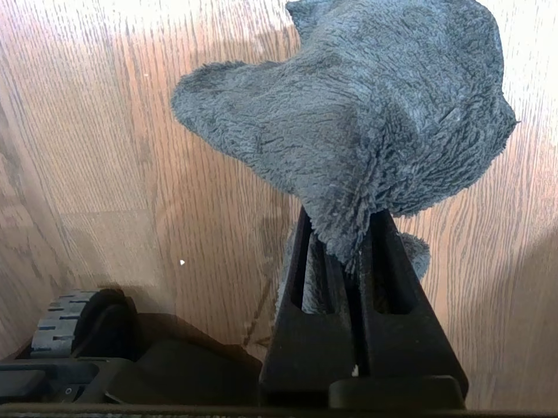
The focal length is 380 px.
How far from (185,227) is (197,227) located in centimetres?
1.7

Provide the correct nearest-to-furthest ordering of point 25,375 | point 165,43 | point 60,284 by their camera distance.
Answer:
point 25,375 < point 165,43 < point 60,284

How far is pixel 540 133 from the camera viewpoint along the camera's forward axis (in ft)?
1.43

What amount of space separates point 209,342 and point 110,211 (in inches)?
9.58

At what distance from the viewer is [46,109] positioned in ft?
1.57

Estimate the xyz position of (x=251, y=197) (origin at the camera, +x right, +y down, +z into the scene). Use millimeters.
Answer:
(-37, -16, 494)

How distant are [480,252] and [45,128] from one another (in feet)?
1.95

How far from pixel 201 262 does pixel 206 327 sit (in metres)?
0.11

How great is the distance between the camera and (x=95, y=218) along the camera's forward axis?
0.53m

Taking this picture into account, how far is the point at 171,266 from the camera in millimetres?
541

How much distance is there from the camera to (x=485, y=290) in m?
0.51

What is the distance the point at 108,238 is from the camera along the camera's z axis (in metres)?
0.54

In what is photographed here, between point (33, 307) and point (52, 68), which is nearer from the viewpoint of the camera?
point (52, 68)

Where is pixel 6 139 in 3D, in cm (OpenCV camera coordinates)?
(-34.7, -8.8, 49.8)

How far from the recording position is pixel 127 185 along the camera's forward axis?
504mm

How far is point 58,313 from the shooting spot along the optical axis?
464 millimetres

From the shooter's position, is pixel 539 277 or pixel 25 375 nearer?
pixel 25 375

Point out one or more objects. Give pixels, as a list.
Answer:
- cloth [357, 110]
